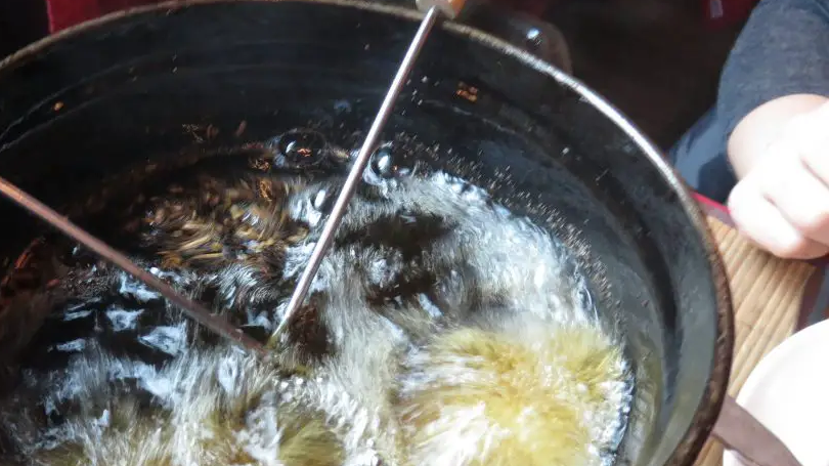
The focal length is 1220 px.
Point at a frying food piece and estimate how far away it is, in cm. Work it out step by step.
Pixel: (509, 414)
Endpoints: (407, 454), (623, 366)
Size in the image = √((623 − 407)² + (454 − 366)²) = 233 px
Real size ≈ 6.2 cm
Depth = focal length × real size / size in the image = 1220 × 6.2 / 233 = 32.5 cm
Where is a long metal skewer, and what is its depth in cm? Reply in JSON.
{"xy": [84, 240], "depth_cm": 29.5}
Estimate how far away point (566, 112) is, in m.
0.31
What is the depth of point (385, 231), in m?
0.37
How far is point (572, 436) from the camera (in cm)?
31.7
